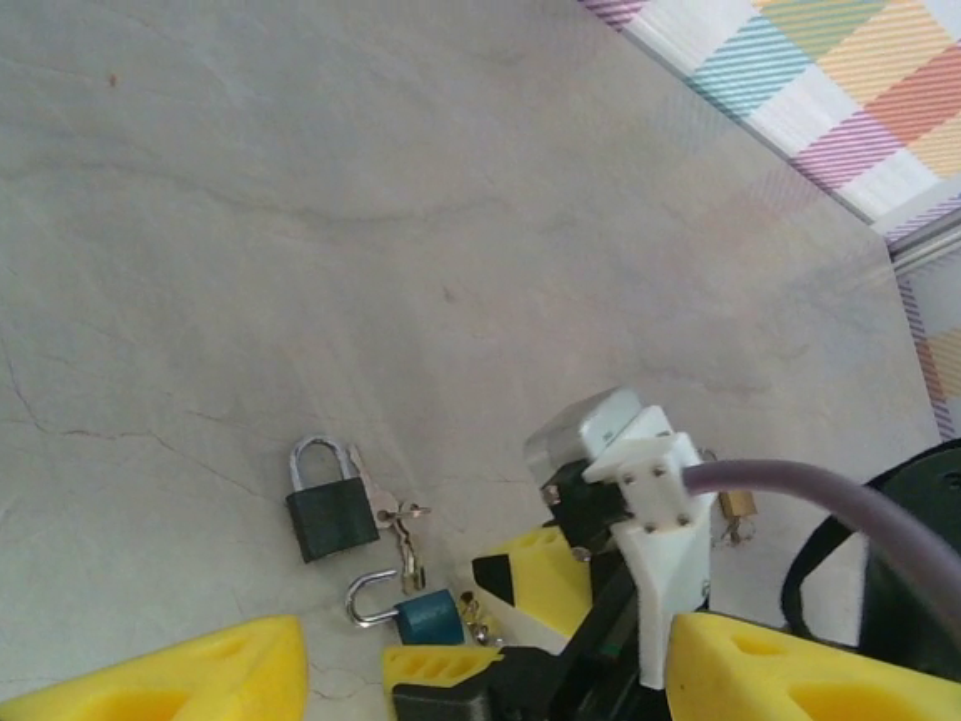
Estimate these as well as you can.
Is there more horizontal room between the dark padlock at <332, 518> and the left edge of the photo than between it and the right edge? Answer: No
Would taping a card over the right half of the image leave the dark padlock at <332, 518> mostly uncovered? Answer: Yes
